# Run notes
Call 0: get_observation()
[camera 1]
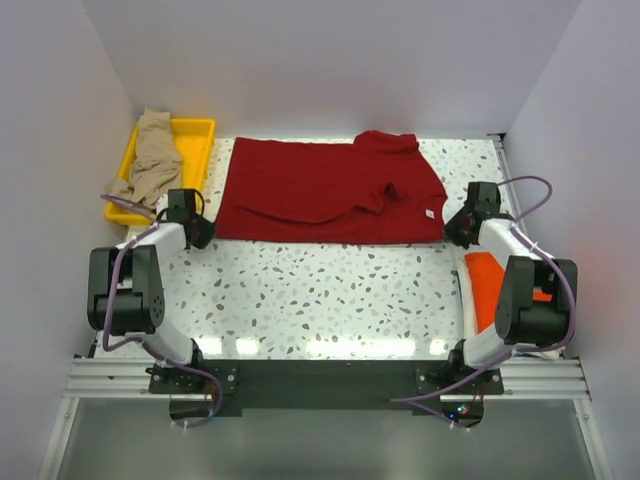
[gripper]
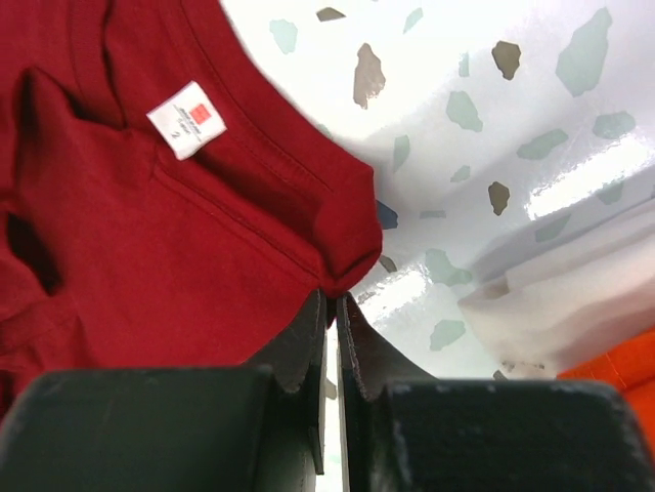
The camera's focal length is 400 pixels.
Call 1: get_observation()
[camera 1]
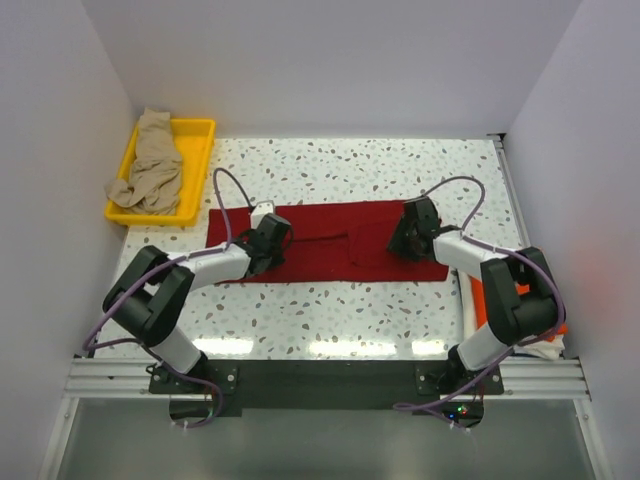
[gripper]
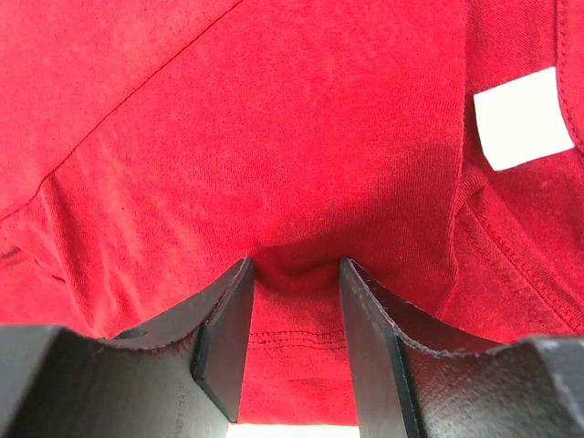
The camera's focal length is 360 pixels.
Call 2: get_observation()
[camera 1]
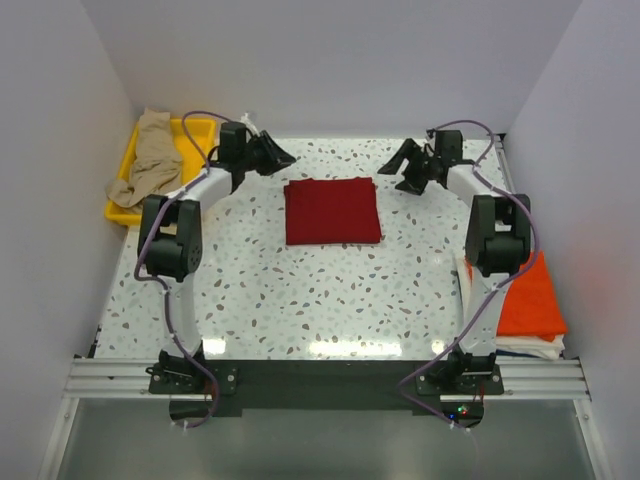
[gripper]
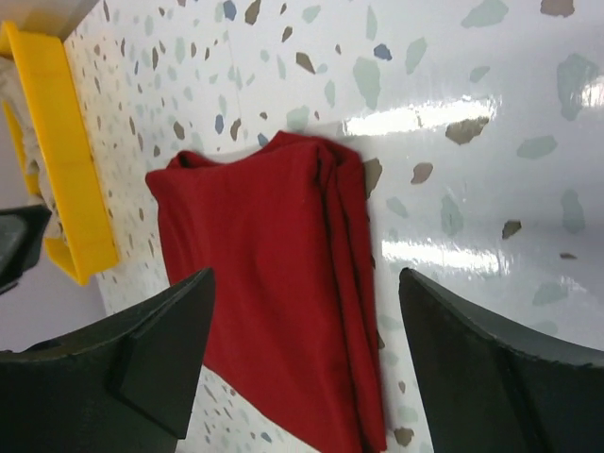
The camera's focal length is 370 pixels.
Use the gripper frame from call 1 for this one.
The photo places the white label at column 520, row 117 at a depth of 4.6 inches.
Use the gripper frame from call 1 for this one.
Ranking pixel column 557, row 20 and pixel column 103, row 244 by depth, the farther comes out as pixel column 103, row 244.
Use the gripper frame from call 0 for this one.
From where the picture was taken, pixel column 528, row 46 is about 5.3 inches away.
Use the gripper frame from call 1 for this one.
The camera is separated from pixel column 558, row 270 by 5.3 inches.
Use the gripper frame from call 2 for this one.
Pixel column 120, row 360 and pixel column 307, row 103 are 7.2 inches apart.
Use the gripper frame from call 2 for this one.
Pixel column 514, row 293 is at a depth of 6.5 inches.
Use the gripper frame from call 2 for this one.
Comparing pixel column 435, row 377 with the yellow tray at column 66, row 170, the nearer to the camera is pixel column 435, row 377.
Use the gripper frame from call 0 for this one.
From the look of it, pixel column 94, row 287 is 8.6 inches from the camera.
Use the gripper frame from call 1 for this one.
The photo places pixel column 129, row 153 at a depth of 6.1 inches.
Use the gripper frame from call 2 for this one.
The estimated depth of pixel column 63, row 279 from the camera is 29.0 inches.
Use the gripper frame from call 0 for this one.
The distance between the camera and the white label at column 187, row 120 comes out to 6.8 inches.
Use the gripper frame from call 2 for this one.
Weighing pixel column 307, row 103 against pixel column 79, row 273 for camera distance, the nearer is pixel column 307, row 103.
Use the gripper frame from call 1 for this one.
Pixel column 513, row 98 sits 4.6 inches from the camera.
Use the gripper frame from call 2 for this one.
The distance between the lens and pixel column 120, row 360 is 2.9 inches.
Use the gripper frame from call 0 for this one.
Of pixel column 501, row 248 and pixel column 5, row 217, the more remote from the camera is pixel column 5, row 217.
